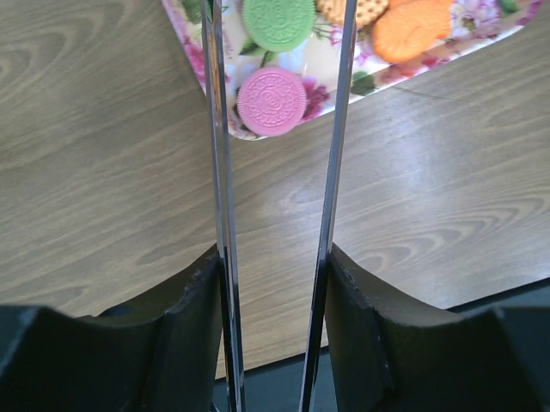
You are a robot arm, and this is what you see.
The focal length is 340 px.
Which vertical line of a 3x3 composition grid lies closer to the flowered tray seen at (482, 21): left or right?
Right

Viewed in portrait after an anticlockwise quarter-turn, does the flowered tray seen at (482, 21) lie toward the bottom or top?
Top

